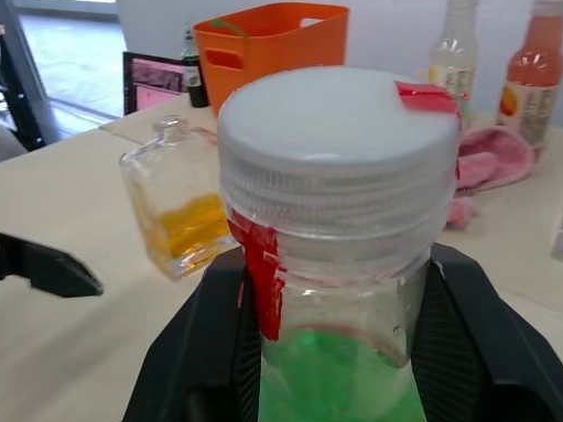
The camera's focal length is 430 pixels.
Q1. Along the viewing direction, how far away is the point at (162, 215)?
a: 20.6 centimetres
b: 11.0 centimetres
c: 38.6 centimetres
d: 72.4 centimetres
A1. c: 38.6 centimetres

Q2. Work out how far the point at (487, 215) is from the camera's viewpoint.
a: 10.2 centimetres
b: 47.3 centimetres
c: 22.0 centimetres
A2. b: 47.3 centimetres

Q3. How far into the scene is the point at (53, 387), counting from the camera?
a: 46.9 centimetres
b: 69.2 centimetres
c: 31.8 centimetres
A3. c: 31.8 centimetres

